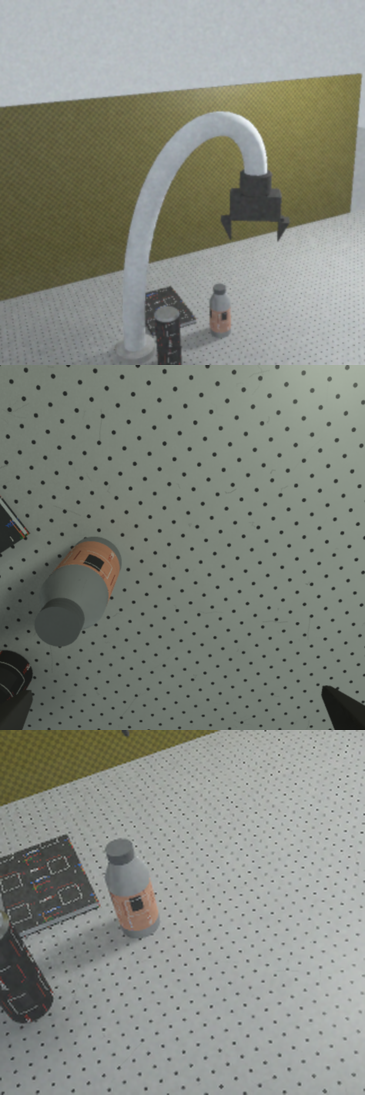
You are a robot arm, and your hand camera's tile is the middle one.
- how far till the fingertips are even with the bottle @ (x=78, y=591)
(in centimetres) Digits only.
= 12.9
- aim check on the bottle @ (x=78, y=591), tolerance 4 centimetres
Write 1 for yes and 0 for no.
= 0
